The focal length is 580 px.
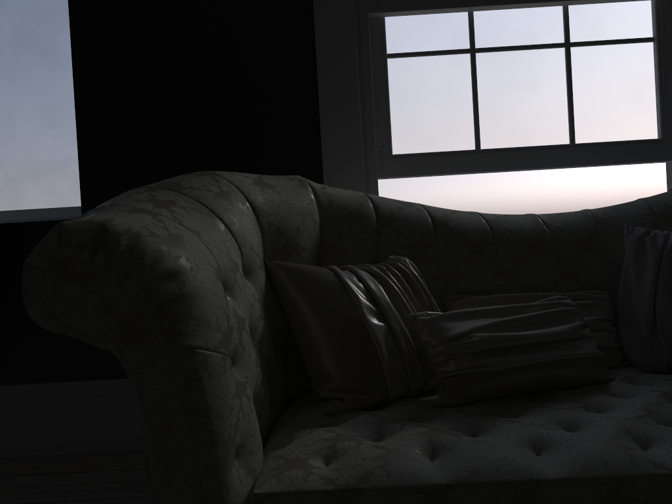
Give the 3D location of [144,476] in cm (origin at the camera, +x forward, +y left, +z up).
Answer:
(235, 77, -86)

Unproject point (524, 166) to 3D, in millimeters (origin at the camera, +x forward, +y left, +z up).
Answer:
(2616, -848, 437)

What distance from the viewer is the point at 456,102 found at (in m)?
2.64

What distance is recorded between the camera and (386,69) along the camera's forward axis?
2621mm

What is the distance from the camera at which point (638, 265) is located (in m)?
1.83

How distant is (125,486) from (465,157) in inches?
77.6

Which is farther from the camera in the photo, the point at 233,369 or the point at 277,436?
the point at 277,436

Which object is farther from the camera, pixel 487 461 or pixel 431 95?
pixel 431 95

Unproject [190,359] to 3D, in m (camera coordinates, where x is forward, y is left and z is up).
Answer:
(1.04, 0.26, -0.17)

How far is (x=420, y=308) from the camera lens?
1.72m

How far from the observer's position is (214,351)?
1.09 meters

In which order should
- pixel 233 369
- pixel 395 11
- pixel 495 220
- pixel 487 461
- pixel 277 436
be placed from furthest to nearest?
pixel 395 11
pixel 495 220
pixel 277 436
pixel 233 369
pixel 487 461

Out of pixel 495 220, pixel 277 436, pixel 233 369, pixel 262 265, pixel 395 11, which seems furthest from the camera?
pixel 395 11

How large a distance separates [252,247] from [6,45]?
236 centimetres

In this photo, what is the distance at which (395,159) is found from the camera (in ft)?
8.61

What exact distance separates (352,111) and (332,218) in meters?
0.80

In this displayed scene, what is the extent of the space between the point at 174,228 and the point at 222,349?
0.28 meters

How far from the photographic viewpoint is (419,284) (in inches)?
70.3

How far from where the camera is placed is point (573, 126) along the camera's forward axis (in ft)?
8.63

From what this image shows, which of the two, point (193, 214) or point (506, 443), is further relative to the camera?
point (193, 214)

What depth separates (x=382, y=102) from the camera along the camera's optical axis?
2620 mm

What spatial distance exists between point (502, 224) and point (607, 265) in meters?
0.37

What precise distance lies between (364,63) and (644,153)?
1315 mm
